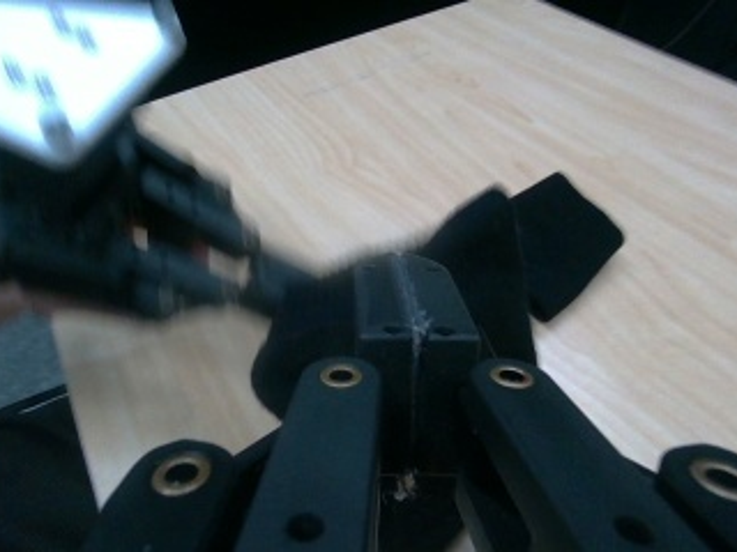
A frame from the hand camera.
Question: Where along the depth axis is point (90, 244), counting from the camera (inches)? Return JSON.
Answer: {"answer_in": 6.5}

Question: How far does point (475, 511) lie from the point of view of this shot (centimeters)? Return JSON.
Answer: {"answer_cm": 7.3}

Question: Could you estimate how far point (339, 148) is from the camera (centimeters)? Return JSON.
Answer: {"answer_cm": 41.9}

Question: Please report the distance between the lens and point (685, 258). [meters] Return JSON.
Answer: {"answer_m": 0.336}

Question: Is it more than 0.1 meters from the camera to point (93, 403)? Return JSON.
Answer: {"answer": true}

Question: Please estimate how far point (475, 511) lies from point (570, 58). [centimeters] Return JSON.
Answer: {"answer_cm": 54.4}

